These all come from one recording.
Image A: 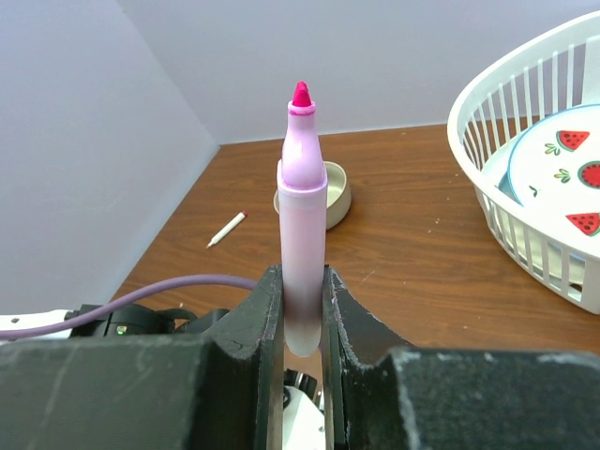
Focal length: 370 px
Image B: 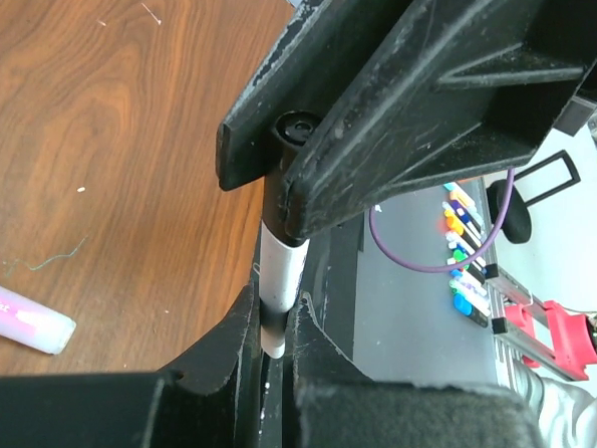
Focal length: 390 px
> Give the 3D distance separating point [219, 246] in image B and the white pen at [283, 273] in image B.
26.9 cm
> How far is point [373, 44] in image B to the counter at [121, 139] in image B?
29.3 cm
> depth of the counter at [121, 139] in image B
32.4 cm
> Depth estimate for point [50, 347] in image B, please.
23.2 cm
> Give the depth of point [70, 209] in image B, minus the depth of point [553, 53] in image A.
-24.0 cm
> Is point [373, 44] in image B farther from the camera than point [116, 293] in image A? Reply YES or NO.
NO
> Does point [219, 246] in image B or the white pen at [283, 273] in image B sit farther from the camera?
point [219, 246] in image B
